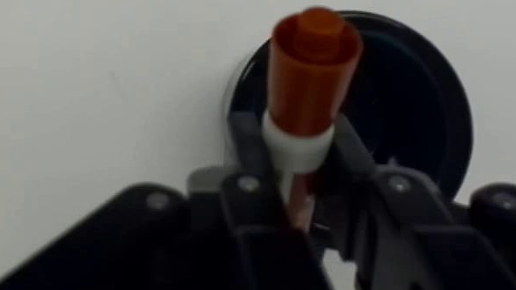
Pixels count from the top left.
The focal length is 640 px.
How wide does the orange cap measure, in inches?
0.7
